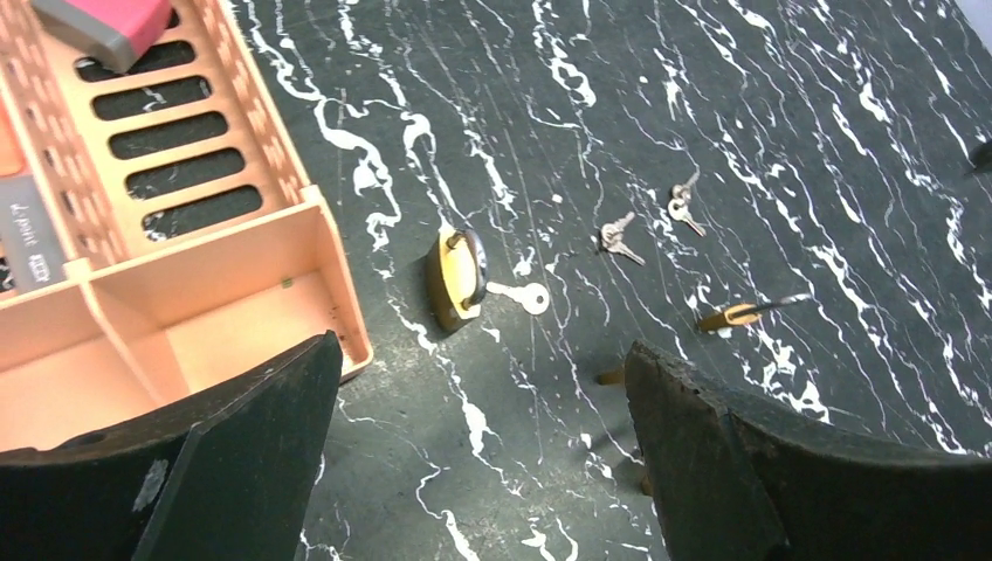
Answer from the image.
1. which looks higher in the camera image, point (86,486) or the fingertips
the fingertips
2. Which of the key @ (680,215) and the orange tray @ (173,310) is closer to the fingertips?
the orange tray
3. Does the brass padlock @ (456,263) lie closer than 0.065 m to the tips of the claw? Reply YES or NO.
NO
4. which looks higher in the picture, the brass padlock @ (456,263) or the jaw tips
the brass padlock @ (456,263)
